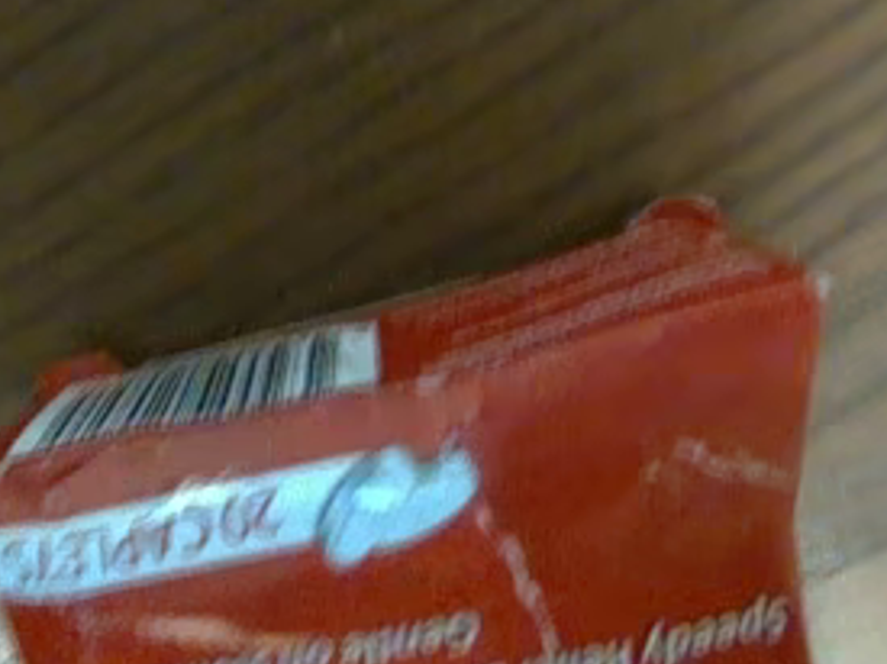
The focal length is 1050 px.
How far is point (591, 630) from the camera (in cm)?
7.7
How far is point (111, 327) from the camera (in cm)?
10.9
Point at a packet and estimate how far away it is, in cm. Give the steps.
Position in the image: (385, 549)
Edge pixels: (16, 643), (794, 580)
Span in the image = sqrt((794 - 16)**2 + (643 - 580)**2) = 781 px
Real span ~ 5.8 cm
Distance = focal length * real span / span in the image = 1050 * 5.8 / 781 = 7.8 cm
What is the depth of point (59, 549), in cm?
7.7
